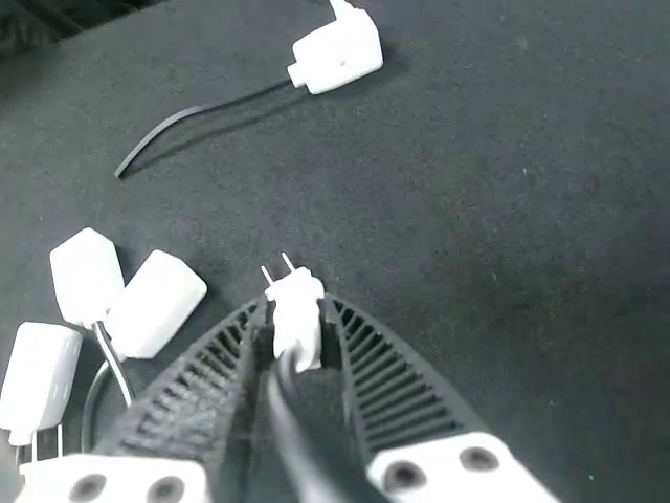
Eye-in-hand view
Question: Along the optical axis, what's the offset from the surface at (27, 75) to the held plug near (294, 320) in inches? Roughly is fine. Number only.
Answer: -10

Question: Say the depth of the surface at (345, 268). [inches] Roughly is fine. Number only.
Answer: 9

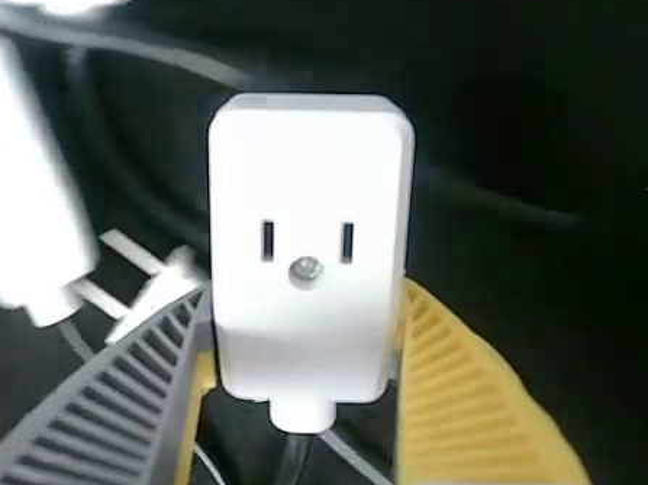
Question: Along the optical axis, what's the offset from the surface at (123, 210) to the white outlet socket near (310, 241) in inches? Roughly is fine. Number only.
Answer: -2

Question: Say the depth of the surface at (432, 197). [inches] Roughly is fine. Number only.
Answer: 6

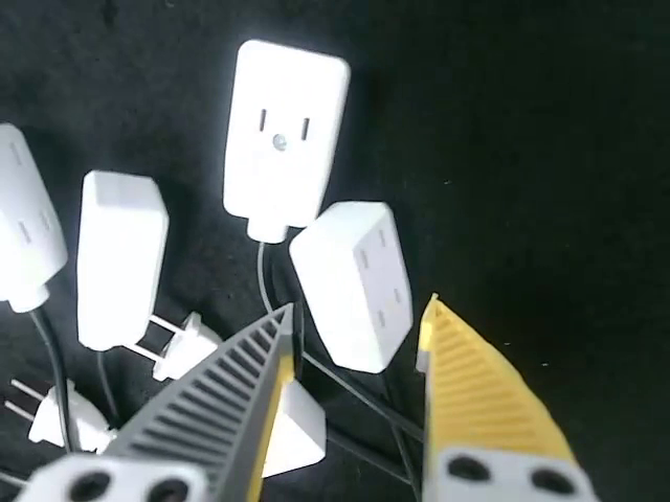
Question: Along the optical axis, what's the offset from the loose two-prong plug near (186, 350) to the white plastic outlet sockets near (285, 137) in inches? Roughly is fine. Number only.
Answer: -1

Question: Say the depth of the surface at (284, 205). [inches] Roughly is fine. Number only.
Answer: 6

